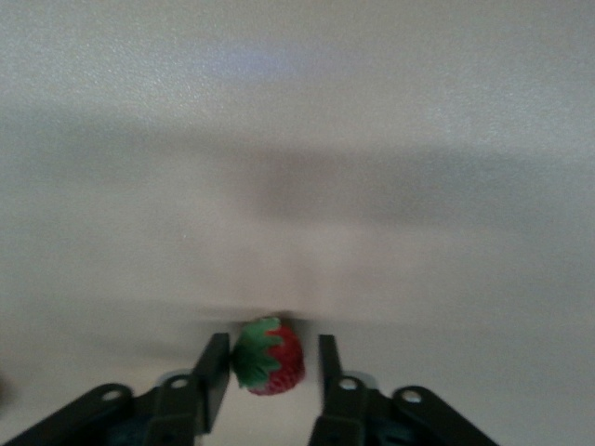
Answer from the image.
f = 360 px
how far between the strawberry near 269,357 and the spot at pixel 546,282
The strawberry near 269,357 and the spot at pixel 546,282 sit about 12.9 cm from each other.
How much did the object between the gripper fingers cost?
Can't tell from the photo.
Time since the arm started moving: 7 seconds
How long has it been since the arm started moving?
It has been 7 seconds since the arm started moving.
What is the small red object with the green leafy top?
It is a strawberry, possibly a toy one.
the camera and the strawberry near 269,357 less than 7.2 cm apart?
no
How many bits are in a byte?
Eight bits.
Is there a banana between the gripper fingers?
No, there isn't.
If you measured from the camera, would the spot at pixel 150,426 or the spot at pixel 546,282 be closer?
In the depth comparison of the spot at pixel 150,426 and the spot at pixel 546,282, the closer one is the spot at pixel 150,426.
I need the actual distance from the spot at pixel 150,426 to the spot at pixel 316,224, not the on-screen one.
distance from the spot at pixel 150,426 to the spot at pixel 316,224 is roughly 9.3 cm
